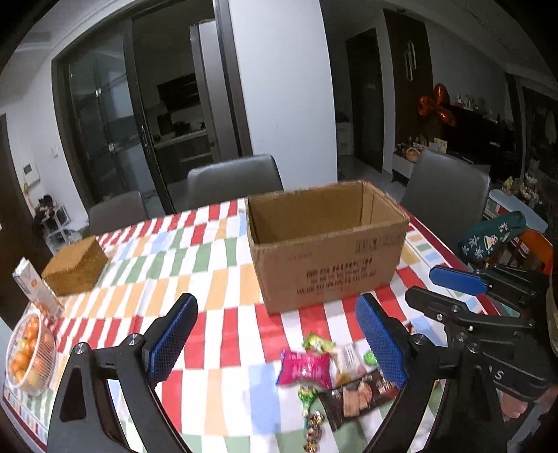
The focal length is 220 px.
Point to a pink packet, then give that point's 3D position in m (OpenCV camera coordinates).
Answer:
(305, 369), at (0.038, 0.171, 0.237)

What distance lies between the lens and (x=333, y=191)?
15.16 inches

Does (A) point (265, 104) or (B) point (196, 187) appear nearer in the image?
(B) point (196, 187)

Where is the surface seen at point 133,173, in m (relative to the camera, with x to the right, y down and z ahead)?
(-1.152, -0.516, 1.400)

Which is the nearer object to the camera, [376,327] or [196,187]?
[376,327]

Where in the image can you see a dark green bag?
[488,237]

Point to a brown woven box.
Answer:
[75, 267]

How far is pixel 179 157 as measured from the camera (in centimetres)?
306.6

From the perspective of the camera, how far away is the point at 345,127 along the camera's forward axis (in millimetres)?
3111

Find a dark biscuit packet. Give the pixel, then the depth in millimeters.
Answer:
[359,394], 202 millimeters

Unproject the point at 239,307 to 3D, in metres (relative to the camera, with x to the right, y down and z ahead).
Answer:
(-0.066, 0.126, 0.369)

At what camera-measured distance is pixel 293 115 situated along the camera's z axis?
1245 millimetres

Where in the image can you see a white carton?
[35, 286]

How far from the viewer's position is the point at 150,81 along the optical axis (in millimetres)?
2331

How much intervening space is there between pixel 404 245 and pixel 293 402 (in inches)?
15.85

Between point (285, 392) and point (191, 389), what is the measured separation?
14.2 centimetres

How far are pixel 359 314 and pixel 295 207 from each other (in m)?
0.304

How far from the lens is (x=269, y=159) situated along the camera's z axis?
805 millimetres

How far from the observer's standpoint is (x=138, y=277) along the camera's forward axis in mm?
462

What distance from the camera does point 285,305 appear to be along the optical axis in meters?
0.331

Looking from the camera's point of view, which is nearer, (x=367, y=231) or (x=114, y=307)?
(x=367, y=231)

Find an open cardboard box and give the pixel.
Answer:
[328,265]

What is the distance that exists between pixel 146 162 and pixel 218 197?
1.052 metres
